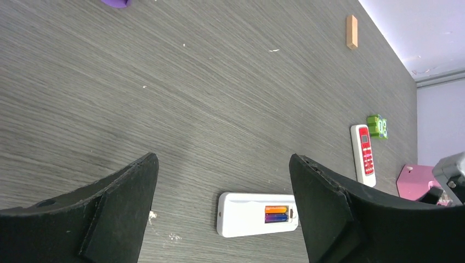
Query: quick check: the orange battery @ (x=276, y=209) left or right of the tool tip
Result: With respect to the fingers, the orange battery @ (x=276, y=209) is located on the right.
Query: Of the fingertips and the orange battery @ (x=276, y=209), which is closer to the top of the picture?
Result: The fingertips are nearer the top of the picture than the orange battery @ (x=276, y=209).
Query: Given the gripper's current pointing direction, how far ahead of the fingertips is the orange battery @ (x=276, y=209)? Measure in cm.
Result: Looking down the gripper's axis, the fingertips are behind the orange battery @ (x=276, y=209) by 3.8 cm.
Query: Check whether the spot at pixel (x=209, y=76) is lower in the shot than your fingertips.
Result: No.
